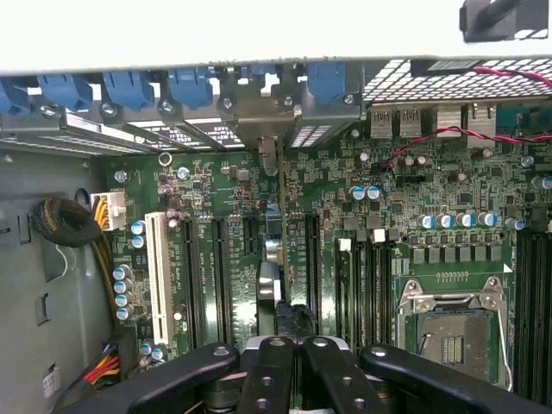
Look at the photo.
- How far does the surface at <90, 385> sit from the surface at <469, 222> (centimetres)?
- Approximately 25.0 centimetres.
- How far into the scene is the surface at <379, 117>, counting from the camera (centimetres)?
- Close to 20.6 centimetres.
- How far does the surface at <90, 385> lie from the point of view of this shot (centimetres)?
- About 18.8 centimetres.
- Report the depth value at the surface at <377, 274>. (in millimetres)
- Somewhere near 229 millimetres.
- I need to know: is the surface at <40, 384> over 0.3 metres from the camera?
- no
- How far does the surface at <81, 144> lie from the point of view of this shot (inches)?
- Somewhere near 6.3 inches.
